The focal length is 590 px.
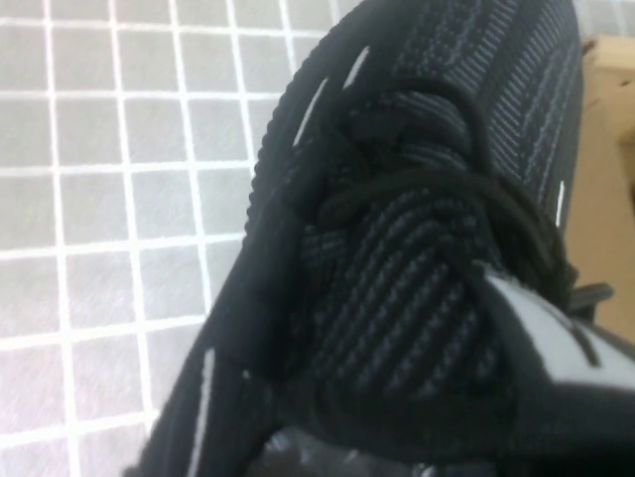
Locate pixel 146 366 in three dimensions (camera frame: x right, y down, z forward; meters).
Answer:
(-0.091, 0.067, 0.334)

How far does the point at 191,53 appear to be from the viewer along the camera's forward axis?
40.0 cm

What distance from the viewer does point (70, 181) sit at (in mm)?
352

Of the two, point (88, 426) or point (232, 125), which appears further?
point (232, 125)

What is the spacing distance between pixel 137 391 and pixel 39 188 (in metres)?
0.129

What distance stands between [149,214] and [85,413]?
0.118 meters

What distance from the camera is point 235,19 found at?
0.418 meters

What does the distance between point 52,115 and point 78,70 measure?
0.117 feet

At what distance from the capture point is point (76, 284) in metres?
0.336

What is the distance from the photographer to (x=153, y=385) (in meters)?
0.332

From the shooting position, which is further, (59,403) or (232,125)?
(232,125)

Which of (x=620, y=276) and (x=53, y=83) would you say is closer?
(x=620, y=276)

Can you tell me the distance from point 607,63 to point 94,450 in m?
0.356

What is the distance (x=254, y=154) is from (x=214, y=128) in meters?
0.030

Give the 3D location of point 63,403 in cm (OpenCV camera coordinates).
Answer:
(-12.9, 8.3, 31.6)

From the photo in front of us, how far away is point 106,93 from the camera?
1.226 feet

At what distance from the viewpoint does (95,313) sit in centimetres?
33.4

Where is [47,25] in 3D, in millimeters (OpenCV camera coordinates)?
(-163, -137, 375)

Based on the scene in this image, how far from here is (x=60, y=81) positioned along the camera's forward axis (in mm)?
367

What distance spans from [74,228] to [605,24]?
0.479 metres

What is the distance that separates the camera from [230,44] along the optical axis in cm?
41.1
